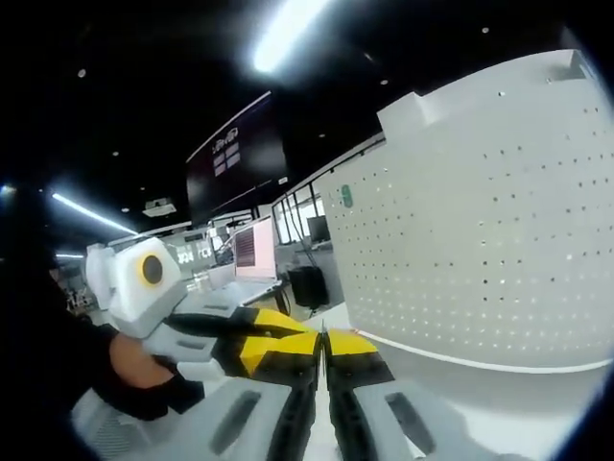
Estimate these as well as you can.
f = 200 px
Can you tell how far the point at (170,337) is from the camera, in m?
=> 0.103m
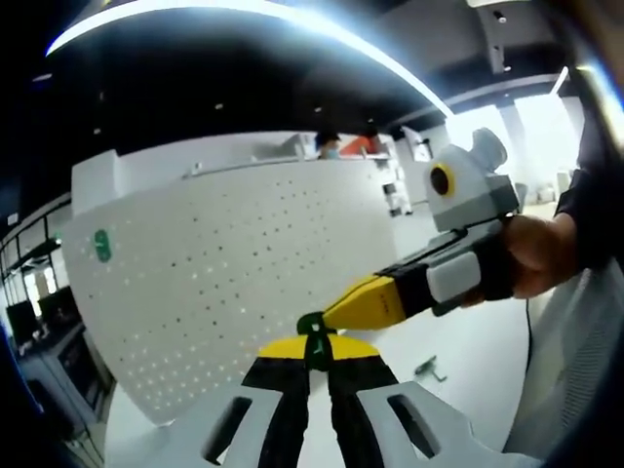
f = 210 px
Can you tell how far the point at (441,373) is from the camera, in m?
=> 0.213m
